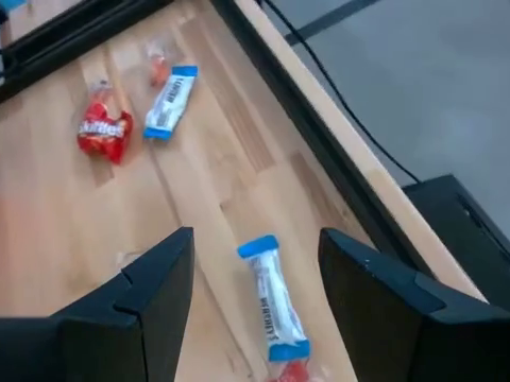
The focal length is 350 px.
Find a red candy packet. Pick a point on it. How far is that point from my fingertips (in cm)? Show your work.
Where the fingertips would meet: pixel (266, 247), depth ~ 10.9 cm
Red candy packet: pixel (103, 137), depth ~ 35.2 cm
Ahead = object depth - fingertip depth = 35.2 - 10.9 = 24.3 cm
Right of the fingertips ~ -14.3 cm
Down from the fingertips ~ -7.1 cm
Straight-line distance = sqrt(ahead**2 + right**2 + down**2) = sqrt(24.3**2 + (-14.3)**2 + (-7.1)**2) = 29.1 cm
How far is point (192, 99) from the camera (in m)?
0.372
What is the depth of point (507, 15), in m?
1.214
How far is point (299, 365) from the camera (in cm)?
24.5
